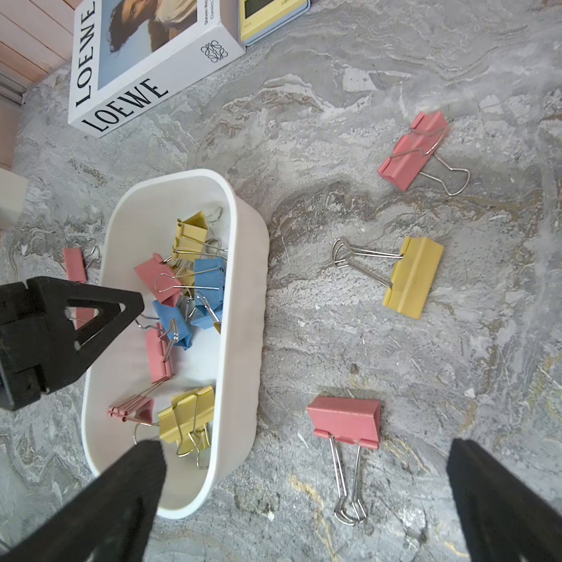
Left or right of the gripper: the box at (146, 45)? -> I'd say left.
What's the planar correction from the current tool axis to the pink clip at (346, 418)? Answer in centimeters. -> Go 2.6 centimeters right and 9.8 centimeters down.
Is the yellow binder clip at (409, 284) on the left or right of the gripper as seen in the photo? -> Right for the yellow binder clip at (409, 284).
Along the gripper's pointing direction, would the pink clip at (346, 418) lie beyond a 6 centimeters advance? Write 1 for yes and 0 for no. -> 1
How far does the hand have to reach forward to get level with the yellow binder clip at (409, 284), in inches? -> 5.0 inches or so.
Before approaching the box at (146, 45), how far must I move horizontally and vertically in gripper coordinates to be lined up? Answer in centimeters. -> It's 19.0 centimeters left and 14.9 centimeters up.
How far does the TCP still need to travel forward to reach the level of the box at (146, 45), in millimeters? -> Around 373 millimeters to go.
